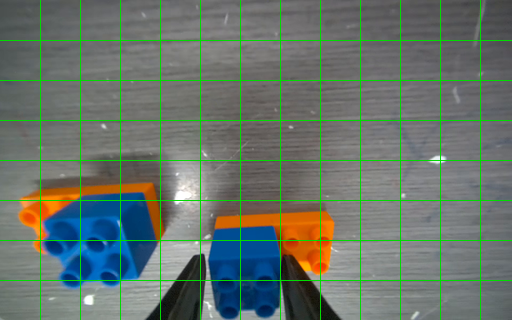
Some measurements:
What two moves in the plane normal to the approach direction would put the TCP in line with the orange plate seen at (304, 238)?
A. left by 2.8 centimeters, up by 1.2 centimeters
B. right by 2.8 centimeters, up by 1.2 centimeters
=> B
